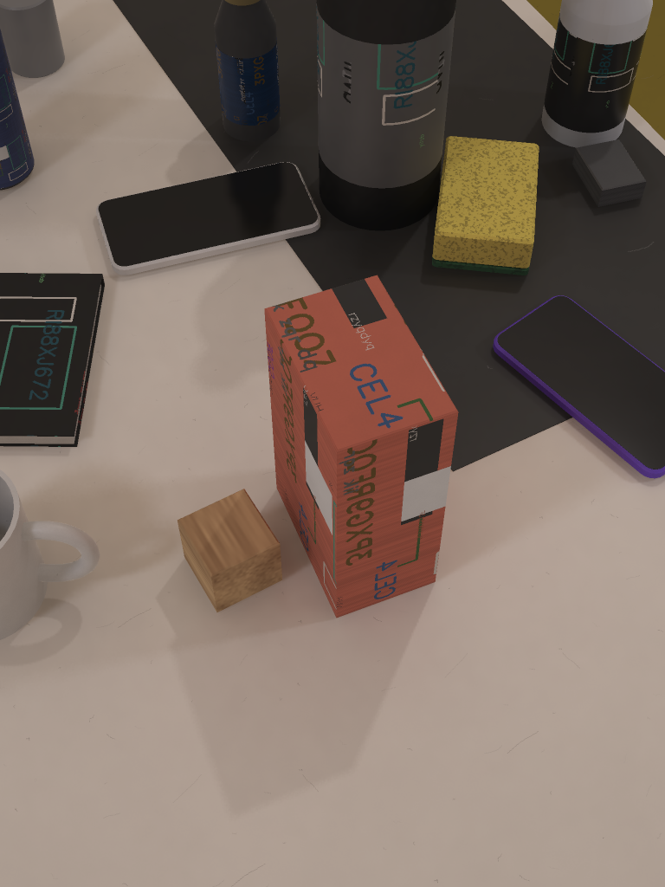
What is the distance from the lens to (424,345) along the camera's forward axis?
79.4 cm

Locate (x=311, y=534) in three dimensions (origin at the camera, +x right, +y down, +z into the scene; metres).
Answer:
(-0.012, 0.050, 0.668)

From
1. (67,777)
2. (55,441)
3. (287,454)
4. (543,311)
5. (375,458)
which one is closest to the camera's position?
(375,458)

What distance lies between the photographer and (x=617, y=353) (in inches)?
30.67

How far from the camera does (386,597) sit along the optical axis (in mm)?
679

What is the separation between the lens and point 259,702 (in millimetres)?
646

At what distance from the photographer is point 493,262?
2.706 feet

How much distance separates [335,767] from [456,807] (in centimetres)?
6.5

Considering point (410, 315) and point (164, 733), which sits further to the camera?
point (410, 315)

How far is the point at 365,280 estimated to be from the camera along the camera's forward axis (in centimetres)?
60.9

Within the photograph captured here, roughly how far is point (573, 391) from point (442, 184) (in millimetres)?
184

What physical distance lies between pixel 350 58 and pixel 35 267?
0.263 meters

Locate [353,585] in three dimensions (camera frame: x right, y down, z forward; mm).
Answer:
(12, 77, 653)

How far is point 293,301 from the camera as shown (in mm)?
600

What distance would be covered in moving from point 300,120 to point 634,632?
1.578 feet

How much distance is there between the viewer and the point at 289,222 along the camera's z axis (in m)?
0.852

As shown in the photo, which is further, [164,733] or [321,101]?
[321,101]

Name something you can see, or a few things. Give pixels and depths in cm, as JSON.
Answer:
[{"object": "phone", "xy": [592, 378], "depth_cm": 76.7}]
